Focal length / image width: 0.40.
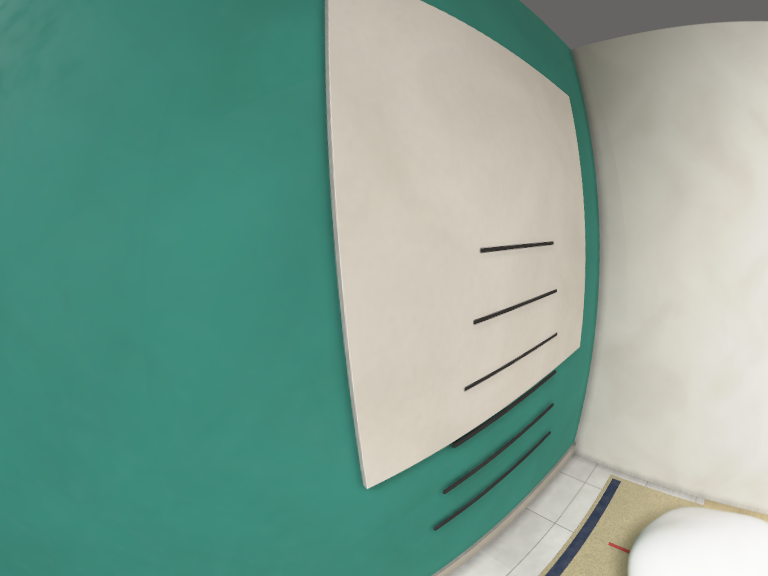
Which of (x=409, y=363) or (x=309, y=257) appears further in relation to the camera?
(x=409, y=363)

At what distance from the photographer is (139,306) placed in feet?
0.930

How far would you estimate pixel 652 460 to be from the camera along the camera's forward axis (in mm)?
884

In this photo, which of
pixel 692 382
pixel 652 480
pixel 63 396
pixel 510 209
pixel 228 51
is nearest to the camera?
pixel 63 396

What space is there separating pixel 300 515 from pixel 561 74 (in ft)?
4.980

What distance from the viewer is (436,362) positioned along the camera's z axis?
1.789ft

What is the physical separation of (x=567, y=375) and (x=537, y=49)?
3.865 ft

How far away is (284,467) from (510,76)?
0.972 meters

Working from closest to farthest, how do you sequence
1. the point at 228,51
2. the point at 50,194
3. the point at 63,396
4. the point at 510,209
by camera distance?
the point at 50,194 < the point at 63,396 < the point at 228,51 < the point at 510,209

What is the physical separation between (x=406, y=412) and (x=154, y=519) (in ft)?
1.545

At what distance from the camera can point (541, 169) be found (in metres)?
0.715

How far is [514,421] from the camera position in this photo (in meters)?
0.787

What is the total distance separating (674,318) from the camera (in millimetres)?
836

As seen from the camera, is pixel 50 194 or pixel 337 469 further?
pixel 337 469

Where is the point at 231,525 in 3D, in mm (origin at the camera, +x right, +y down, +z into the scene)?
(-247, 384, 355)

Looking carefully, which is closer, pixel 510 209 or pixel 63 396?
pixel 63 396

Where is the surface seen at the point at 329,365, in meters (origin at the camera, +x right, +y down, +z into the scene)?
(-0.079, 0.113, 0.437)

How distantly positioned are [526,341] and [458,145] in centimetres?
50.8

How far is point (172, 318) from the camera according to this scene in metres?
0.309

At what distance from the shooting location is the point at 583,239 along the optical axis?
3.043 feet

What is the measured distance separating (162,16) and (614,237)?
4.917ft

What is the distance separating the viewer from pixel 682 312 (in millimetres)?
805

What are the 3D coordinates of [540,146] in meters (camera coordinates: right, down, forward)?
(0.426, -0.385, 0.710)
